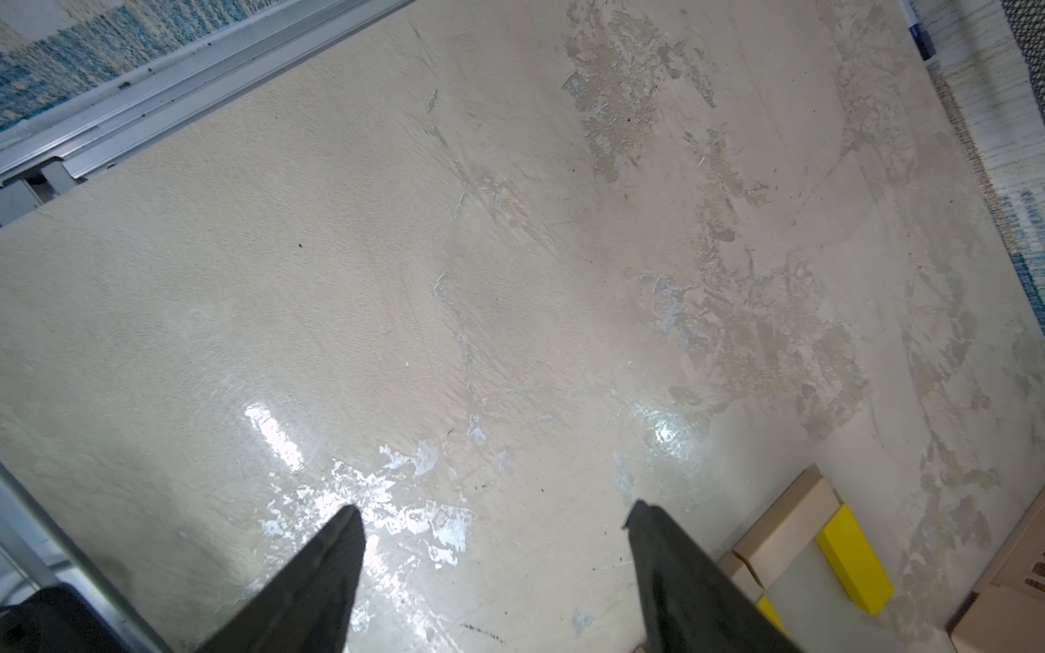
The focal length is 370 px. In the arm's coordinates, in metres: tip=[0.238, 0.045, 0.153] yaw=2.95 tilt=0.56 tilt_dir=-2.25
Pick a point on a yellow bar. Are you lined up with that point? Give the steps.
Yellow bar: pixel (843, 542)
Going straight down, the gripper lands at: (447, 409)
Error right in the image ≈ 0.308 m
Error up in the image ≈ -0.112 m
Image right, in the arm's axes = (cos(yaw), sin(yaw)) = (cos(2.95), sin(2.95)) = (-0.982, 0.190)
Image up, in the arm's axes = (-sin(yaw), cos(yaw)) = (-0.190, -0.982)
Move = error right × image right + error up × image up = 0.308 × (-0.982, 0.190) + (-0.112) × (-0.190, -0.982) = (-0.281, 0.169) m
New position = tip + move = (0.238, 0.045) + (-0.281, 0.169) = (-0.043, 0.214) m
Length of the move = √((-0.281)² + 0.169²) = 0.328 m
Lined up (within 0.02 m)? 0.328 ≥ 0.02, so no
